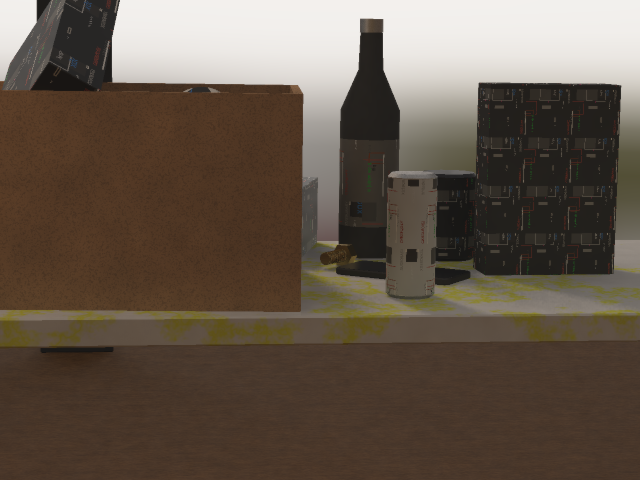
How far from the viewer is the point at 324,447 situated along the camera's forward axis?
3.93 metres

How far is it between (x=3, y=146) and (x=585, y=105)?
68.5cm

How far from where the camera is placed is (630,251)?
194.8 centimetres

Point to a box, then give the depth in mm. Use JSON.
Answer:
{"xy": [546, 178], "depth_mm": 1723}

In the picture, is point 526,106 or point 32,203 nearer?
point 32,203

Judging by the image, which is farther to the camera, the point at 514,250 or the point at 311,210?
the point at 311,210

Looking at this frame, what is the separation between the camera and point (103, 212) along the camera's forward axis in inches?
57.49

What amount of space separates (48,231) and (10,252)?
44mm

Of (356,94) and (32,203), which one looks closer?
(32,203)

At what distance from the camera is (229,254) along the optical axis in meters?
1.47

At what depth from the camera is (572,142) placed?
5.650ft

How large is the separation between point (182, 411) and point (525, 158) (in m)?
2.72

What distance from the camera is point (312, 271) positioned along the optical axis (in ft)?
5.71

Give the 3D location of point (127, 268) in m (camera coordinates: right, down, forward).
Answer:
(-0.194, 0.029, 1.469)

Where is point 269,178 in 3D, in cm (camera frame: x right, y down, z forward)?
(-5.1, -6.2, 146.1)

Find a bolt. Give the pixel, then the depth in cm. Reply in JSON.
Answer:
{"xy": [339, 255], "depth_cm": 177.3}

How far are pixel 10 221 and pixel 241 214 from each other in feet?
0.76

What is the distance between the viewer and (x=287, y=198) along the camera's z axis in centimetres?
146.4

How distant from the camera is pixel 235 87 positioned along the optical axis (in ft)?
5.70
